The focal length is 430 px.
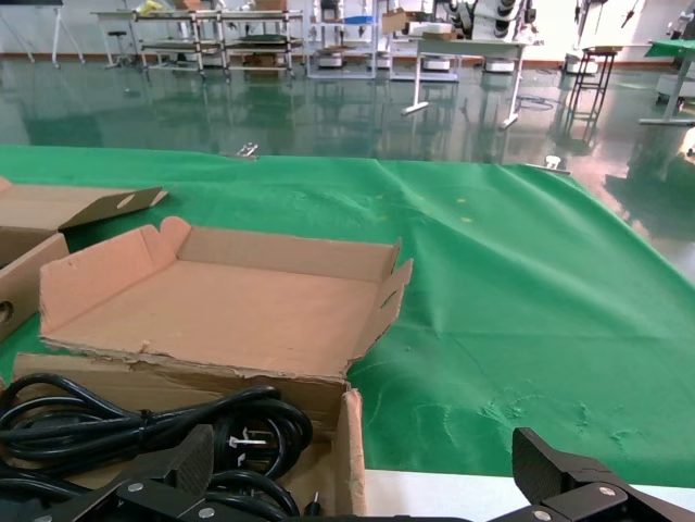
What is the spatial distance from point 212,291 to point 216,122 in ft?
10.885

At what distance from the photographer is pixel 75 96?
3.966m

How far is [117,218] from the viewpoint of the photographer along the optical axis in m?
0.523

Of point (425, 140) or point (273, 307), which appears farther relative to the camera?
point (425, 140)

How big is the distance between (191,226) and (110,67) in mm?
5670

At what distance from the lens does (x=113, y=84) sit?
4319mm

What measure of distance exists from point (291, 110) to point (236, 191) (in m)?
3.220

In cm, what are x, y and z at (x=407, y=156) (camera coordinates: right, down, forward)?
(37.4, -68.7, 273.7)

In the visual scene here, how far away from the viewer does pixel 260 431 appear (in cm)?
24.7

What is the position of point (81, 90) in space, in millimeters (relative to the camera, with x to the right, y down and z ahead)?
(-2615, -1681, 4110)

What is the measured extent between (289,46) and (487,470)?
482.2 centimetres

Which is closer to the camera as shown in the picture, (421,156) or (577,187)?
(577,187)

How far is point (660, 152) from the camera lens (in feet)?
8.917

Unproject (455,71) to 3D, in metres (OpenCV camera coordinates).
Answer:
(1.027, -1.859, 4.105)

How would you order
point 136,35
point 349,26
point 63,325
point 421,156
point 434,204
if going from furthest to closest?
1. point 136,35
2. point 349,26
3. point 421,156
4. point 434,204
5. point 63,325

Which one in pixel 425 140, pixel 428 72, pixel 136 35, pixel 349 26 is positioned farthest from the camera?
pixel 136 35

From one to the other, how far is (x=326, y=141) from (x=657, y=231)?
201.6cm

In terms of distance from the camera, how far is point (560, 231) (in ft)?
1.618

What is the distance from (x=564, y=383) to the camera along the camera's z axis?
0.302m

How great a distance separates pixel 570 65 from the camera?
4050 millimetres

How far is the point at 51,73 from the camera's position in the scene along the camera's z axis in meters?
4.663

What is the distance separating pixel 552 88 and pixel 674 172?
6.083 feet

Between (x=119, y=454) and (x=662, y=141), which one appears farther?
(x=662, y=141)
